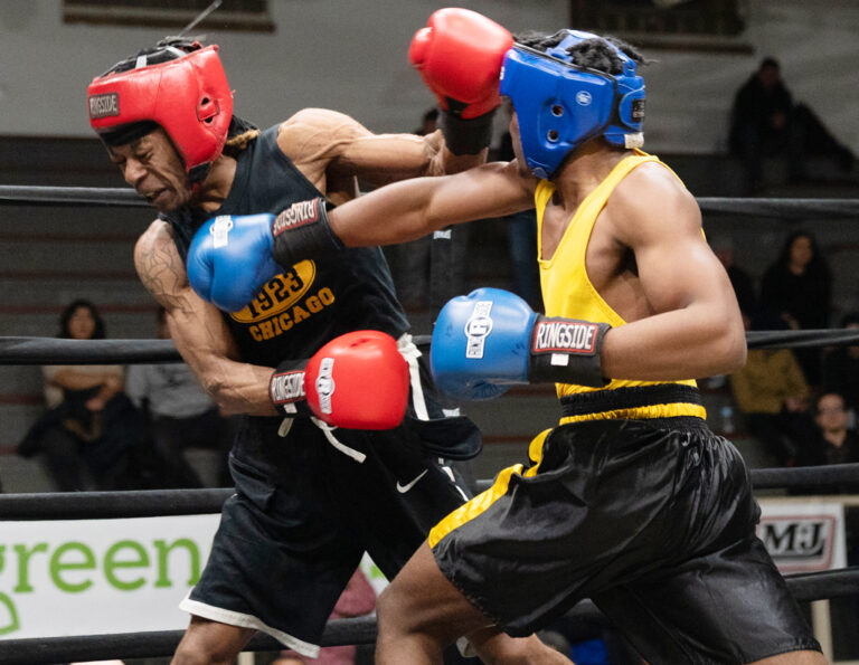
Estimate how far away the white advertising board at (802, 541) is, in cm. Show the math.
Opposite edges: (758, 536), (846, 536)
Actual size ~ 24.8 cm
Size in pixels = 846 - 758 = 88 px
Focal length ~ 2310 px
Distance from the camera = focal length * actual size / size in pixels = 2310 * 24.8 / 88 = 651.0 cm
